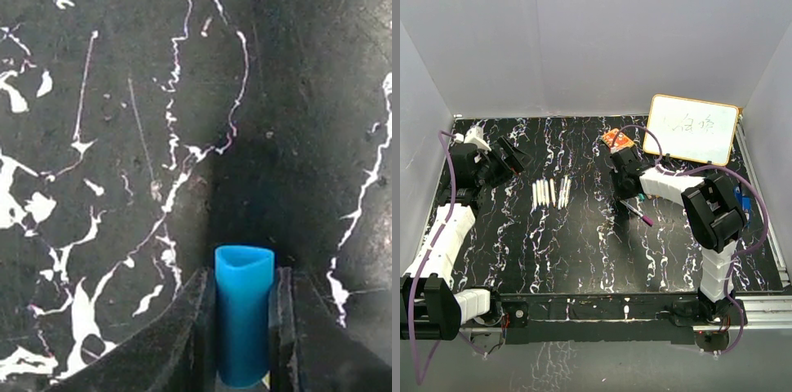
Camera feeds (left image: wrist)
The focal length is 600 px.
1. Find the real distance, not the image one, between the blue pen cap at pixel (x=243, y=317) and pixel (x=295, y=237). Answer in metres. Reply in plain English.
Approximately 0.027 meters.
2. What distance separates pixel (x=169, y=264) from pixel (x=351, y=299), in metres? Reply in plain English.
~0.047 meters
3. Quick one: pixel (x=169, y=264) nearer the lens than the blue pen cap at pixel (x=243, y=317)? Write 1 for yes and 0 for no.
0
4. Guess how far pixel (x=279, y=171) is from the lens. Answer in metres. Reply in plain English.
It's 0.141 meters away.
